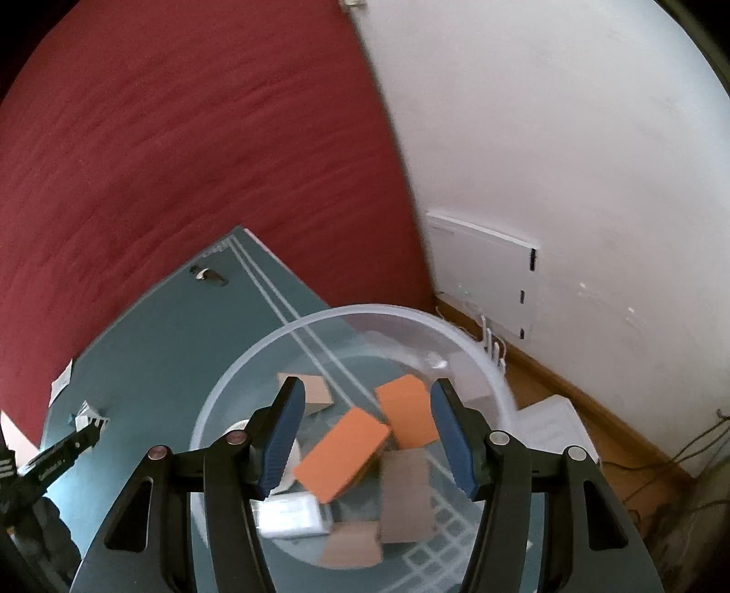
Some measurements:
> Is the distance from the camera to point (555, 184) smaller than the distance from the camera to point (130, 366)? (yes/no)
no
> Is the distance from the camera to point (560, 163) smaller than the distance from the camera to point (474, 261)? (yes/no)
yes
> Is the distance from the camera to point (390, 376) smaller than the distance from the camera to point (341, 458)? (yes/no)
no
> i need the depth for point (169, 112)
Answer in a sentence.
The camera is 39.4 cm from point (169, 112).
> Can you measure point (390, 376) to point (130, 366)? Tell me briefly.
42.2 cm
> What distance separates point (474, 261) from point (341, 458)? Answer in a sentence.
It's about 78.6 cm.
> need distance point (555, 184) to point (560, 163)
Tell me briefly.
Roughly 5.0 cm in a straight line.
